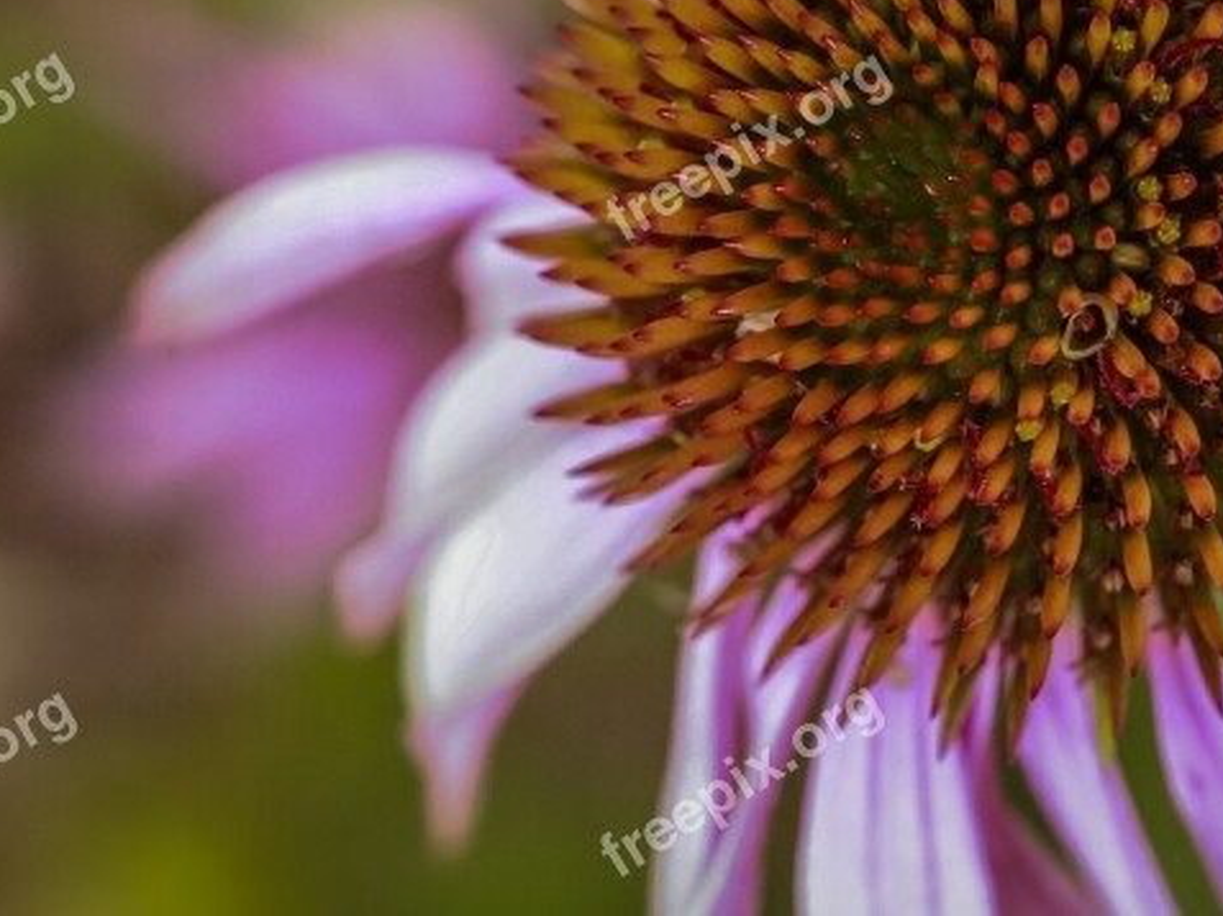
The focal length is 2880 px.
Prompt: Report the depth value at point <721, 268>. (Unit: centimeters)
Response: 10.7 centimeters

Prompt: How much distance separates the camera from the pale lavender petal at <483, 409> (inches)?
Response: 4.6 inches

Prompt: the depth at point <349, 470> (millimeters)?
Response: 156 millimeters

